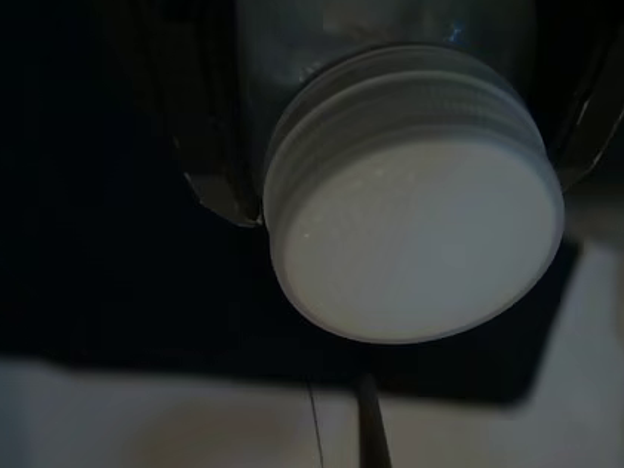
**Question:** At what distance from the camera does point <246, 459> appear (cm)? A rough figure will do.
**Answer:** Roughly 86 cm.

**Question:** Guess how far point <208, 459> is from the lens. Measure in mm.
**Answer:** Roughly 850 mm.

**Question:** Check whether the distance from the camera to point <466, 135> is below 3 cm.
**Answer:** Nope.

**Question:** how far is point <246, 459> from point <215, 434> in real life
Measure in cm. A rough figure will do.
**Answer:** Roughly 7 cm.

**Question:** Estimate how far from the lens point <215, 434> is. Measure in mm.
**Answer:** Roughly 844 mm.

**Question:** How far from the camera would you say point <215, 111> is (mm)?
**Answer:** Roughly 75 mm.

